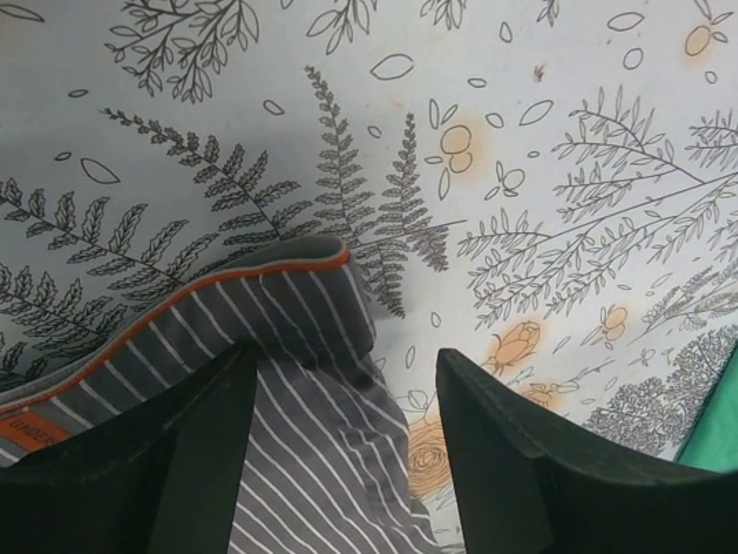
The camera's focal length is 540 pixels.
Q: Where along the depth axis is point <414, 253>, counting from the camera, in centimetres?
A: 15.5 centimetres.
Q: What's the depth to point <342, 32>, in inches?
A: Somewhere near 4.7 inches.
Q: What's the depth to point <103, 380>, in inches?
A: 4.9 inches.
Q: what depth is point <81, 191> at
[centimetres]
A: Its depth is about 11.3 centimetres.
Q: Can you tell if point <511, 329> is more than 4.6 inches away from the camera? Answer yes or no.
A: Yes.
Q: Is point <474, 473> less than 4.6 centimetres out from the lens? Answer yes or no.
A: No.
